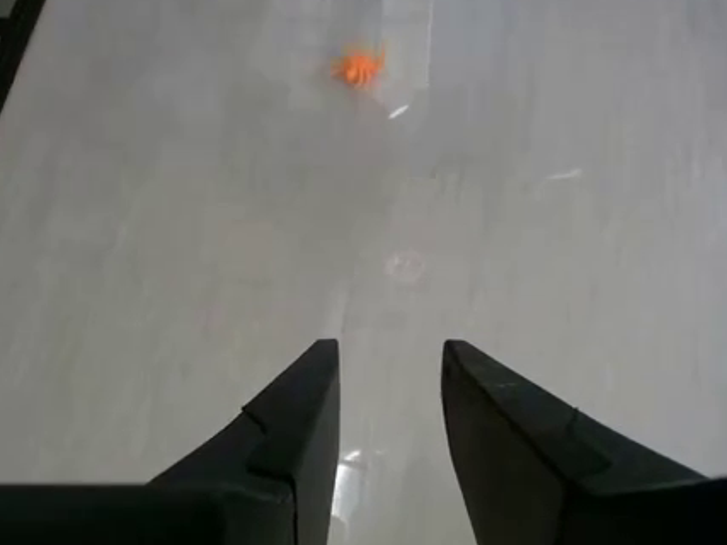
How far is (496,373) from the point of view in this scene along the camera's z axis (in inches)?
3.54

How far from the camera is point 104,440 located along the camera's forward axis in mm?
232

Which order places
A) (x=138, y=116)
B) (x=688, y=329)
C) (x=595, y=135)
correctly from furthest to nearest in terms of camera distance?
(x=138, y=116) → (x=595, y=135) → (x=688, y=329)

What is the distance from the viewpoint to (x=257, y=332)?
245mm

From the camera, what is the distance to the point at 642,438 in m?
0.21

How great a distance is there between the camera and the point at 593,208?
25.4cm

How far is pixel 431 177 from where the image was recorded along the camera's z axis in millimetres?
268

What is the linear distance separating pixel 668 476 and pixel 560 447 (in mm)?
11

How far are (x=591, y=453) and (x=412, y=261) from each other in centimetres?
18.9

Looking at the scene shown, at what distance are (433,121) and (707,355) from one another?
0.16 m

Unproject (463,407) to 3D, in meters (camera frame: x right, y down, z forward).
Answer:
(0.017, 0.022, 0.092)

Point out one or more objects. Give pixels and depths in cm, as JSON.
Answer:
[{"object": "small orange trinket", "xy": [354, 65], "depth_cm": 29.9}]

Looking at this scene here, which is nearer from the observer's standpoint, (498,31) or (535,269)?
(535,269)

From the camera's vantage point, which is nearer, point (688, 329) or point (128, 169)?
point (688, 329)

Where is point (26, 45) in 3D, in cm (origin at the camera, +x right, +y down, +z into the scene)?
(-20.5, -13.8, 32.9)

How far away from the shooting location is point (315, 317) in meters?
0.25

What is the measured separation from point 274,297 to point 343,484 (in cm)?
8.6

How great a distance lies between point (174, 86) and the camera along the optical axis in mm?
306
